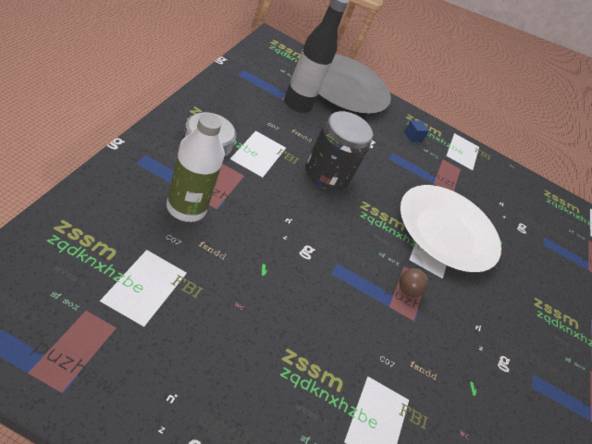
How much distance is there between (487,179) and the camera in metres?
1.156

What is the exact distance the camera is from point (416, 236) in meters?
0.941

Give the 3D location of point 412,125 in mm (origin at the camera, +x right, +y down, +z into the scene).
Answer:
(244, -203, 1146)

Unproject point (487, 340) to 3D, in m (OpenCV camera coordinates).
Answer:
(0.302, 0.187, 0.855)

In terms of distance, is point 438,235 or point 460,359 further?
point 438,235

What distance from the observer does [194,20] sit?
2.388 meters

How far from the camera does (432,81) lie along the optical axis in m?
2.752

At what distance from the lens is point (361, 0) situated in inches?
78.29

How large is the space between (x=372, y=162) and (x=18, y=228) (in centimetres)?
62.6

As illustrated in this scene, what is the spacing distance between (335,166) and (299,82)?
0.734 feet

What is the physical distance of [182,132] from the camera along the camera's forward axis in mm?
940

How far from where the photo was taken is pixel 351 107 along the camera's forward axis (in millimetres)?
1141

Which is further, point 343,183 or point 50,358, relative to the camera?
point 343,183

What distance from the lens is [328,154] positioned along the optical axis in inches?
35.83

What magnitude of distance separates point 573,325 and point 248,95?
730 mm

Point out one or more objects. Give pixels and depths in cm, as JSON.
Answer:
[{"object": "bottle", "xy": [196, 170], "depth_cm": 74.1}, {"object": "plate", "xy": [354, 86], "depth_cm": 122.0}, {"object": "ball", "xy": [413, 282], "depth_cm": 83.2}]

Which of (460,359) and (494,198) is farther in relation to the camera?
(494,198)

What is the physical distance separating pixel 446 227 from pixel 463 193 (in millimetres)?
131
